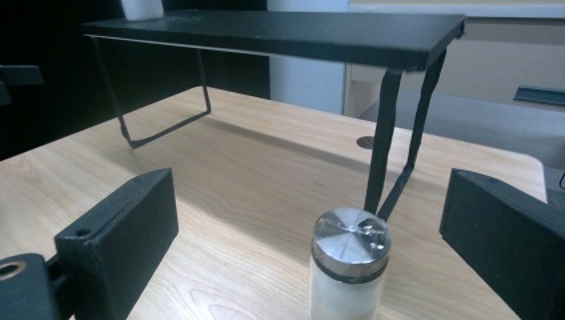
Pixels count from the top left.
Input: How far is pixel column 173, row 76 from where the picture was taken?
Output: 148.2 centimeters
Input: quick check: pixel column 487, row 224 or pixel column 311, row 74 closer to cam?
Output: Pixel column 487, row 224
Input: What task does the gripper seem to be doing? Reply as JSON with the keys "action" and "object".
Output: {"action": "approaching to grasp", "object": "metal-lidded container"}
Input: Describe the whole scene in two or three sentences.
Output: Two dark gripper fingers reach in from the left and right over a light wood-grain table. Between them stands a clear container with a shiny metal lid and pale contents. Behind it is a black raised shelf on thin bent legs, with part of a whitish object on top at the left.
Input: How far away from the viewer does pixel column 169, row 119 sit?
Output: 81.9 centimeters
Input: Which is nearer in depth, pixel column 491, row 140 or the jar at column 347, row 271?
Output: The jar at column 347, row 271
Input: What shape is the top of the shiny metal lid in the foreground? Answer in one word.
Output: Round
